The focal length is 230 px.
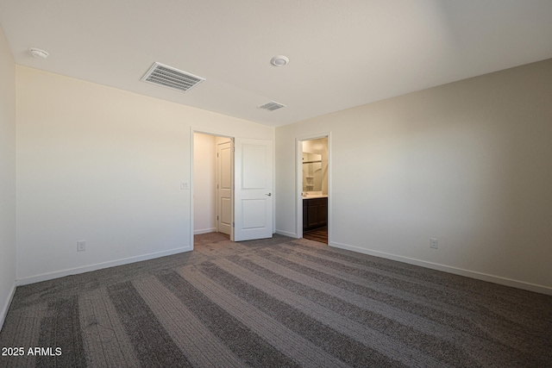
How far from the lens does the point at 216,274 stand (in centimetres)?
297

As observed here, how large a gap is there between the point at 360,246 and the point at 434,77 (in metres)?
2.70

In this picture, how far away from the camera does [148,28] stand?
6.41ft

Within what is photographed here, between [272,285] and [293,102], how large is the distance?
277 cm

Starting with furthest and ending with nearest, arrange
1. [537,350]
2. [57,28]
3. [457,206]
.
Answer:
1. [457,206]
2. [57,28]
3. [537,350]

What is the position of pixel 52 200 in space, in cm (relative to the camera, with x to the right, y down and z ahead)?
(-274, 20, 278)

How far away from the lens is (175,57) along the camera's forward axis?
2391 millimetres

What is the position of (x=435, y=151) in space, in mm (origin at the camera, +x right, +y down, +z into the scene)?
(2201, -451, 3123)

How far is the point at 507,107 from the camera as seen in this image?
264 centimetres

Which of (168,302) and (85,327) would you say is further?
(168,302)

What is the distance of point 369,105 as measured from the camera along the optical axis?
3795 millimetres

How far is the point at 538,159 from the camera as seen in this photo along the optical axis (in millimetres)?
2475

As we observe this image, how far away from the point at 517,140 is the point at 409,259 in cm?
196

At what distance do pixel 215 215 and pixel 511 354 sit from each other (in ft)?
17.3

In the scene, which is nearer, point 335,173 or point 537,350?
point 537,350

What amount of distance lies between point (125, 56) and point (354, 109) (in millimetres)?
3372

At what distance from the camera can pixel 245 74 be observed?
2760 millimetres

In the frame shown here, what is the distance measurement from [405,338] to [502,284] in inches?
74.2

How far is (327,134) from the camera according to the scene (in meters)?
4.39

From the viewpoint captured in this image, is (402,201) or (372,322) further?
(402,201)

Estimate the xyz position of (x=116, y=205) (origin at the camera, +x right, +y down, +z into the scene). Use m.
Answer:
(-2.26, 0.31, 3.23)

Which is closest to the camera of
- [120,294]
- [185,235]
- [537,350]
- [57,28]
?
[537,350]

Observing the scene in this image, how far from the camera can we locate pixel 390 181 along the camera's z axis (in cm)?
357
